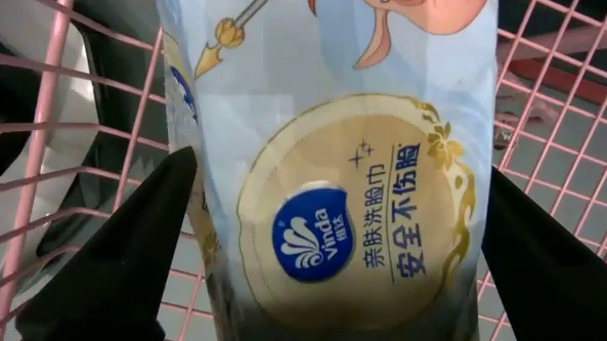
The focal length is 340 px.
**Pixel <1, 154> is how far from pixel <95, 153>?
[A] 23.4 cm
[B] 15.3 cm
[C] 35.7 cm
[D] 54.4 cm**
B

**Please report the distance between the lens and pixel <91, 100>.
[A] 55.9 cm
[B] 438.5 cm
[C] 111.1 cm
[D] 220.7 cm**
A

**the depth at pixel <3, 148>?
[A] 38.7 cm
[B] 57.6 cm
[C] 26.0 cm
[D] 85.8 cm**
B

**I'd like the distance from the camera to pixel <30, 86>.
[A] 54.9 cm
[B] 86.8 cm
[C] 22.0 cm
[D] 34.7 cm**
A

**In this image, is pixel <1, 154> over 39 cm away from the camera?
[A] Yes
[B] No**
A

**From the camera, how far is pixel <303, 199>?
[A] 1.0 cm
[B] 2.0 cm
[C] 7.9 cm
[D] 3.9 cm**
C

